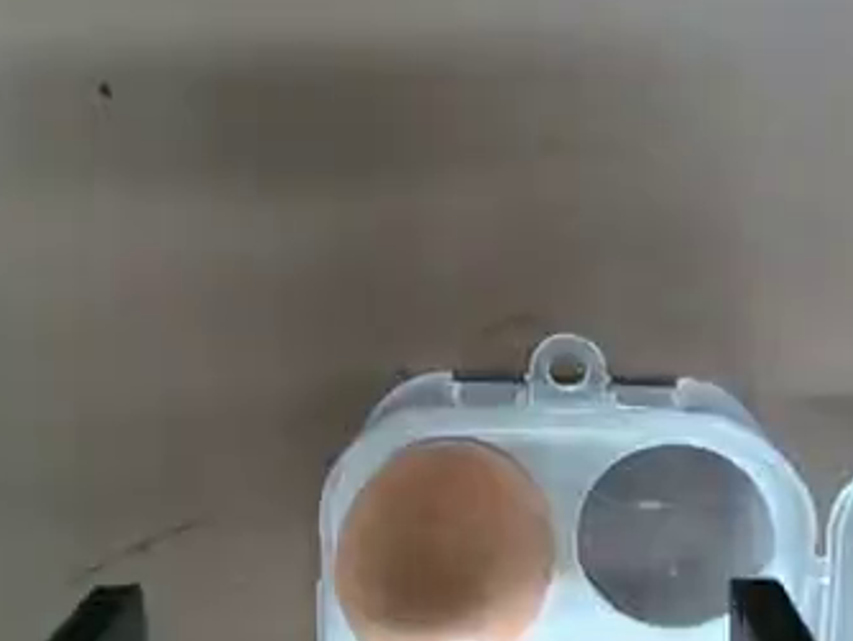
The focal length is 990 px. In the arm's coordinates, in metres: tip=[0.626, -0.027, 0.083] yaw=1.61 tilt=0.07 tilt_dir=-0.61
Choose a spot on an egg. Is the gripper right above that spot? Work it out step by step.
Egg: pixel (443, 558)
Going straight down, the gripper lands at: (465, 496)
Gap right in the picture ~ -0.004 m
Gap up in the picture ~ -0.009 m
Picture right, in the arm's axes = (cos(yaw), sin(yaw)) = (cos(1.61), sin(1.61)) = (-0.039, 0.999)
Picture up, in the arm's axes = (-sin(yaw), cos(yaw)) = (-0.999, -0.039)
Move = gap right * picture right + gap up * picture up = -0.004 * (-0.039, 0.999) + (-0.009) * (-0.999, -0.039) = (0.009, -0.004) m
Goal = tip + move = (0.626, -0.027) + (0.009, -0.004) = (0.635, -0.031) m
Length of the move = sqrt(0.009**2 + (-0.004)**2) = 0.010 m
Lined up (within 0.02 m)? 0.010 < 0.02, so yes
